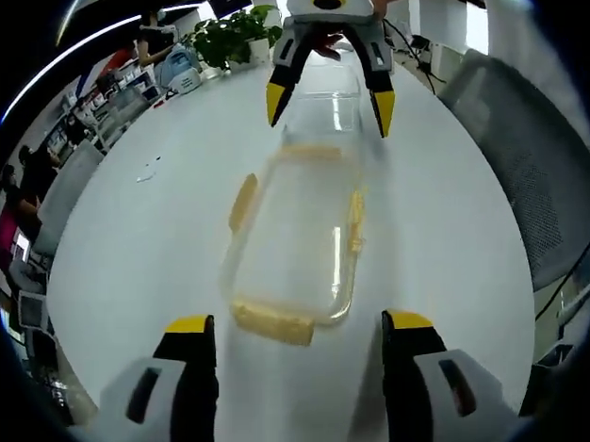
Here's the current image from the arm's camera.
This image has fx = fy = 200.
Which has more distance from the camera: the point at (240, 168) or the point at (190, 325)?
point at (240, 168)
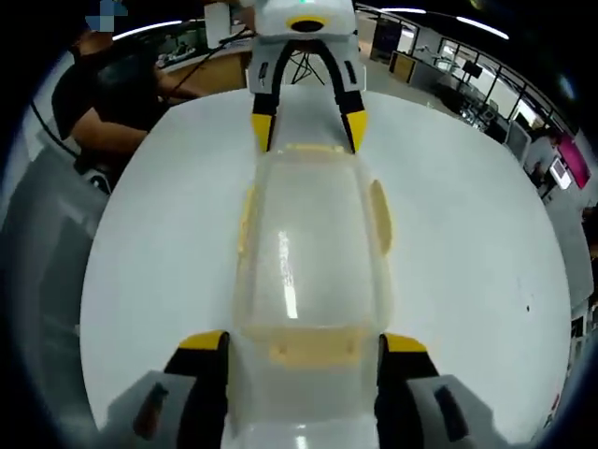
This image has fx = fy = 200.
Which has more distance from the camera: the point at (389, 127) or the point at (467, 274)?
point at (389, 127)
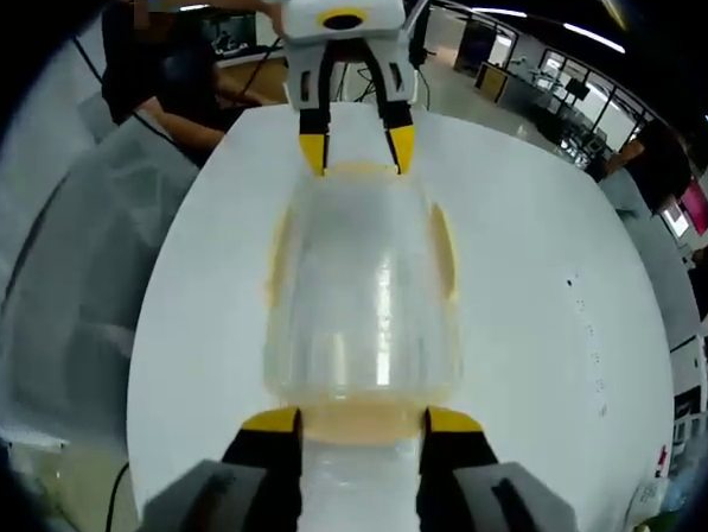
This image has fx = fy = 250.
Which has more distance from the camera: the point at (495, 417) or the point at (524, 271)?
point at (524, 271)
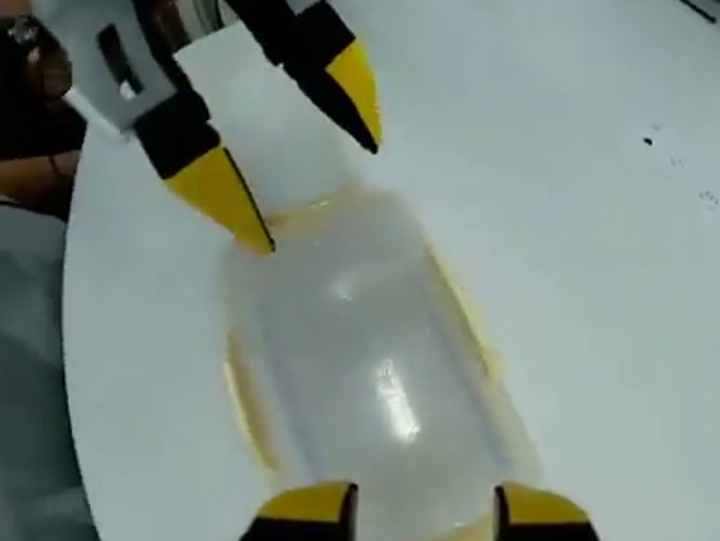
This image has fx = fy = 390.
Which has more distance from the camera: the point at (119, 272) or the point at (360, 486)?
point at (119, 272)
